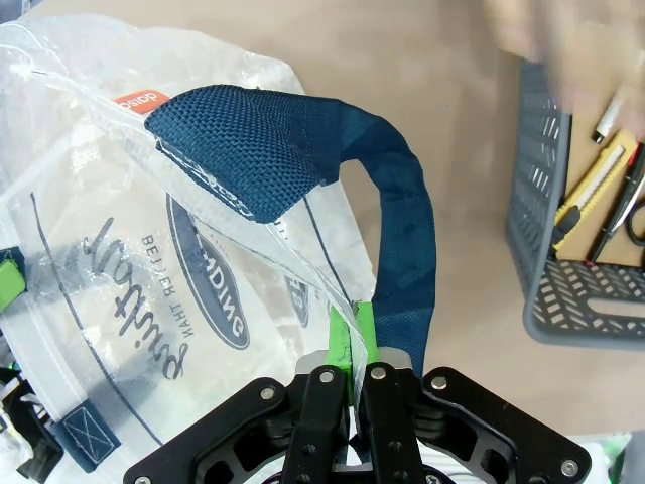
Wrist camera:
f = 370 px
Operator: Let me know the depth of pixel 496,296.
Robot: Approx. 12.2in.
Operator: Give the 3D distance separating pixel 420,83 and pixel 340,345.
Robot: Approx. 9.9in.
Operator: Which is further off, pixel 307,404 or pixel 340,345?
Robot: Pixel 340,345.
Operator: farther from camera: pixel 387,41 than pixel 498,380? (yes/no)
Robot: No.
